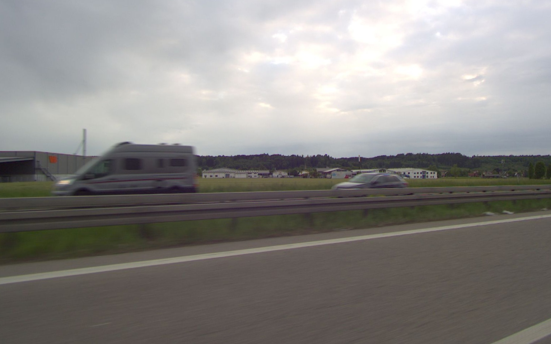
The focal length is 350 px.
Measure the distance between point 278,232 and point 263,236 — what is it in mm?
379

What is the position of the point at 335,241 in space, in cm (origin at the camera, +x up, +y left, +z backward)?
(-133, -119, -708)

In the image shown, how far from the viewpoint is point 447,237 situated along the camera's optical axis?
7.67m

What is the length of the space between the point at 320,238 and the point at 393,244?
1.44 metres

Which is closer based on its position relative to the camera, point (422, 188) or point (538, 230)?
point (538, 230)

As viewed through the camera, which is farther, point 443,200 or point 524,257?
point 443,200

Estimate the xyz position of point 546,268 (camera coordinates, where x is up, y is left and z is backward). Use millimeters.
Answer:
(-1403, -4083, -5300)

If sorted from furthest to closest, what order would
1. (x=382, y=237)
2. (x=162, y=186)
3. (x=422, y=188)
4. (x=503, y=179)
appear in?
(x=503, y=179) > (x=162, y=186) > (x=422, y=188) > (x=382, y=237)

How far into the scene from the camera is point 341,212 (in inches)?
370

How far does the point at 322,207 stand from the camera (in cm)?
873

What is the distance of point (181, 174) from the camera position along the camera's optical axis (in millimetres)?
16443

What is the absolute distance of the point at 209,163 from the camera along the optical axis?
56.4 feet

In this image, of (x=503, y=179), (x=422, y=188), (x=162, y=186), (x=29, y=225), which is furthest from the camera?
(x=503, y=179)

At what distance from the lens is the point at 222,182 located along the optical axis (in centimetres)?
1754

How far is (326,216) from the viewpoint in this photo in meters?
9.06

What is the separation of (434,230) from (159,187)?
1180 centimetres

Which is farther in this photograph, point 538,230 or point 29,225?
point 538,230

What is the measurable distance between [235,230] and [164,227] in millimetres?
1517

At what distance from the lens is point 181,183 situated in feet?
54.0

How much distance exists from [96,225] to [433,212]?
30.2 ft

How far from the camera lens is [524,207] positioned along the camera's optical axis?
13.2 metres

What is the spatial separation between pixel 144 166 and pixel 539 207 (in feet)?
53.7

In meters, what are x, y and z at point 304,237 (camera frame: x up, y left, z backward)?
(-1.32, -0.60, -7.41)
